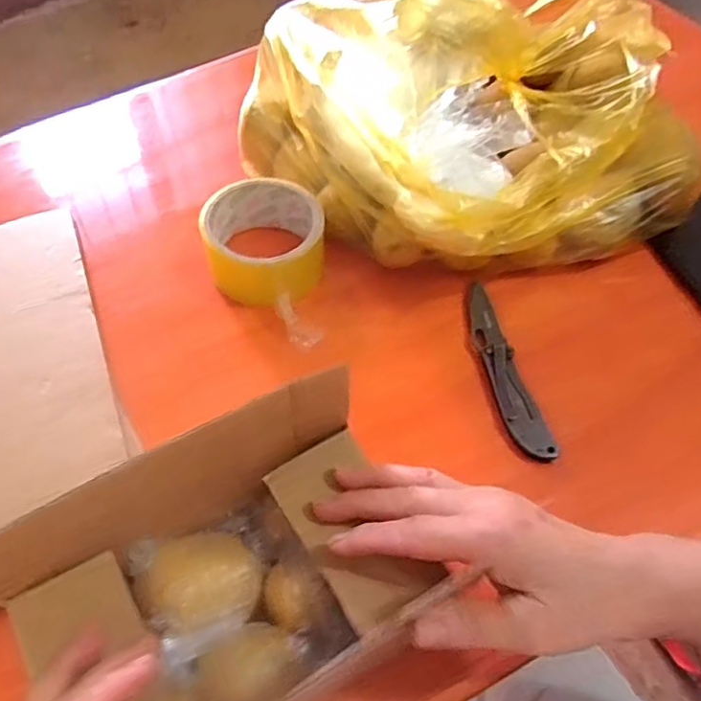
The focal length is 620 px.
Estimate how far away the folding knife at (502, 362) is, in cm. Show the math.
Edge pixels: (468, 284), (551, 463)
Real size parallel to the image plane: about 14.0 cm
Apparent size = sqrt((551 - 468)^2 + (463 - 284)^2) = 197 px
Depth = focal length * real size / apparent size = 620 * 14.0 / 197 = 44.1 cm
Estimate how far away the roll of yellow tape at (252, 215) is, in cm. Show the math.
Edge pixels: (261, 178), (261, 307)
Real size parallel to the image plane: about 10.4 cm
Apparent size = 307 - 178 = 129 px
Depth = focal length * real size / apparent size = 620 * 10.4 / 129 = 50.0 cm
